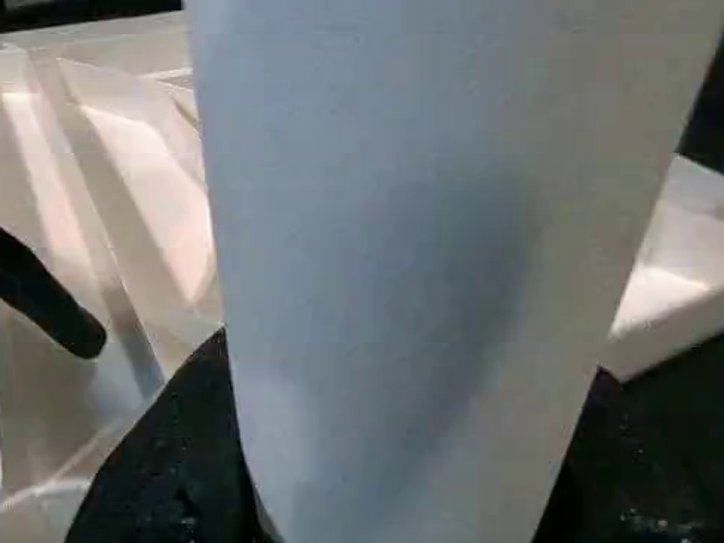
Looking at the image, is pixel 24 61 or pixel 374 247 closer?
pixel 374 247

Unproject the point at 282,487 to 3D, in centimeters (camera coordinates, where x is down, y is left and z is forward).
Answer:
(2.5, 0.9, 6.5)

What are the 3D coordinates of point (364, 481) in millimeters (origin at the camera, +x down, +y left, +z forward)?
(22, 0, 61)

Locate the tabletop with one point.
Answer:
[85, 162]

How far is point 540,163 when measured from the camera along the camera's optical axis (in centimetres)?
4.6

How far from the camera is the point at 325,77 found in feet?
0.143

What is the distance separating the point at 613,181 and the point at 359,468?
3.6 cm

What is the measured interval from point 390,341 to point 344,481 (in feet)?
0.062

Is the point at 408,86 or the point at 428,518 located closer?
the point at 408,86

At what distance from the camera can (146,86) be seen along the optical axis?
407mm

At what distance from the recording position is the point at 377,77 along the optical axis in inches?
1.69

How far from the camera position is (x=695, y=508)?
0.064 metres

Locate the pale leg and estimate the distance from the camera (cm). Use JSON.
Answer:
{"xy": [439, 236], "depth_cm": 4.8}

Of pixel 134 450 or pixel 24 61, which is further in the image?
pixel 24 61

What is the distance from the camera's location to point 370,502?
6.2 cm

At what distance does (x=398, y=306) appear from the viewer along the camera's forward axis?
0.051 m

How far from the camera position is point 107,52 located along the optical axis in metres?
0.466

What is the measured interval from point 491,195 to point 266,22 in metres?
0.022
